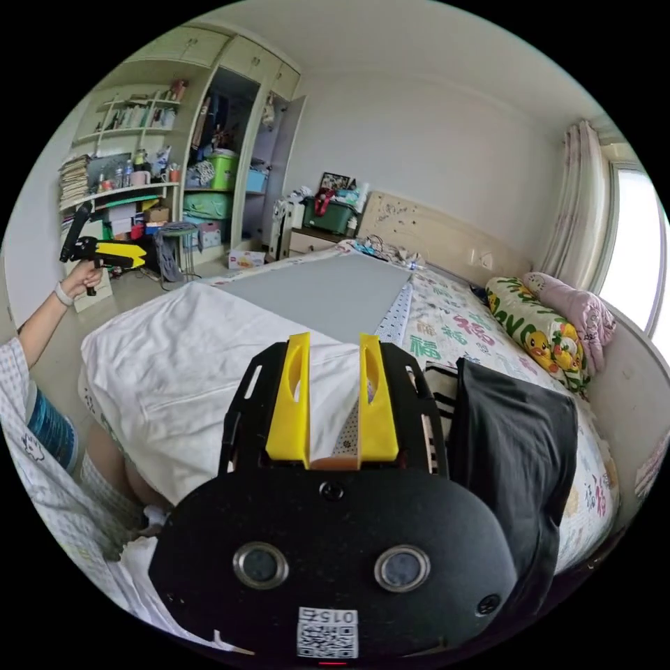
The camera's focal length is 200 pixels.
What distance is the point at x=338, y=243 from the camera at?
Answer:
1.66 metres
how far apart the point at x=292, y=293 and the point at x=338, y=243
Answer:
1.33 metres
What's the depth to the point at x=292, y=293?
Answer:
0.55 metres
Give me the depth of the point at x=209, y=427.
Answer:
0.20 metres
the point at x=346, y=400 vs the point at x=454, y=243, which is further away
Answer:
the point at x=454, y=243
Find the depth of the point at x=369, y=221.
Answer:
1.86 metres
